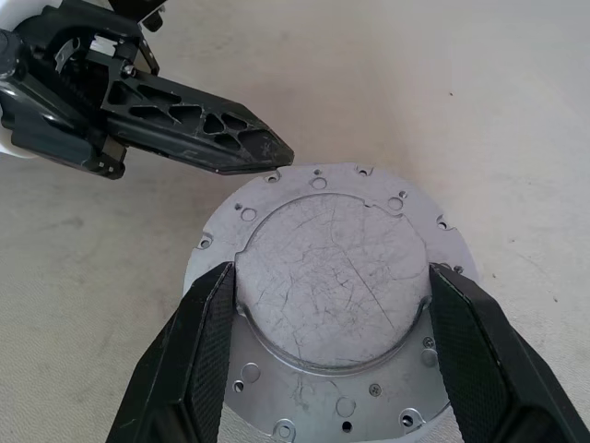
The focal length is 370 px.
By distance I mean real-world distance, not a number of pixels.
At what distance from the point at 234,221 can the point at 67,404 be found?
3.71 inches

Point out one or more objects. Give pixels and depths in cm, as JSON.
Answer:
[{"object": "lid", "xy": [334, 278], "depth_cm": 9.9}]

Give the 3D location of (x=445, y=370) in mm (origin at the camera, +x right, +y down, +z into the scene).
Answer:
(37, 36, 86)

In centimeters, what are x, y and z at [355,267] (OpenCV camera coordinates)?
(1.8, 1.3, 10.0)

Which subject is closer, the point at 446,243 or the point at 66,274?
the point at 446,243

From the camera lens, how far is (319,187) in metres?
0.116

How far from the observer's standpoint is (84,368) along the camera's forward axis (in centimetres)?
13.7

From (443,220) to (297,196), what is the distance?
0.046 m

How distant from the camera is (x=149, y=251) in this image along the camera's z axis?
0.537 ft

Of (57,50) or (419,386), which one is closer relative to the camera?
(419,386)

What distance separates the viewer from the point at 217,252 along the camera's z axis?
10.7 centimetres

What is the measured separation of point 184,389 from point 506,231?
15.7 cm

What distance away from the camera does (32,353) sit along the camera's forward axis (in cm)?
14.1

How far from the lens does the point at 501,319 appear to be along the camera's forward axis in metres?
0.075

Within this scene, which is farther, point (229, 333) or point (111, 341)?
point (111, 341)

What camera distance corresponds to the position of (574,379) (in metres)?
0.127

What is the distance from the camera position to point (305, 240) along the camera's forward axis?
10.5cm

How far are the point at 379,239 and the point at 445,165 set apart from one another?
10.8 cm
